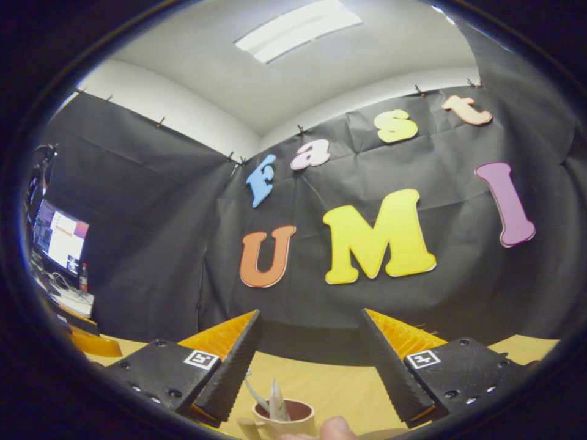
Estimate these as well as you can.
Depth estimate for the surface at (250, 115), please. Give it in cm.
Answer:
Close to 199.3 cm.
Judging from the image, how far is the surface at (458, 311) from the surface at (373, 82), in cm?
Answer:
Looks like 208.7 cm.
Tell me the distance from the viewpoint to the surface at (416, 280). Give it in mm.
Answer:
Maybe 427 mm.
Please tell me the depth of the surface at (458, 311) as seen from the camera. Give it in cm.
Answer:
30.9 cm or so.
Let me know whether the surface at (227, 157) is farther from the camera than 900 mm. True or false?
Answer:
True.
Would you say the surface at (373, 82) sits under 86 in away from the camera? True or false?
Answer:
True.
